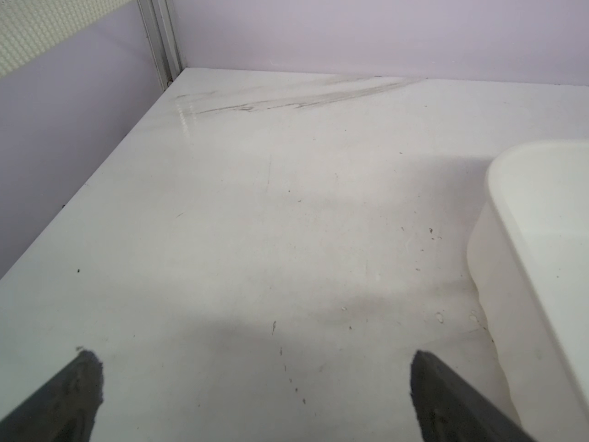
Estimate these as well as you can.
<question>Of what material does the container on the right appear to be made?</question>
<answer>It appears to be made of plastic.</answer>
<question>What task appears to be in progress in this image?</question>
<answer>No specific task is evident, although the open gripper is positioned near a container and may be about to begin a manipulation.</answer>
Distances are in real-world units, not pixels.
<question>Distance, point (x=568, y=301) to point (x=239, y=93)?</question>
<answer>33.2 cm</answer>
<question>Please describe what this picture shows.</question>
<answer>The picture shows a scuffed white surface bordered by pale lilac panels, with part of a white container at the right and two dark, blurred gripper fingers at the bottom edge.</answer>
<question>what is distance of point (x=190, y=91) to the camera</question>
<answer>36.7 cm</answer>
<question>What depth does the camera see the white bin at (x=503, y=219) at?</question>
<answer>15.3 cm</answer>
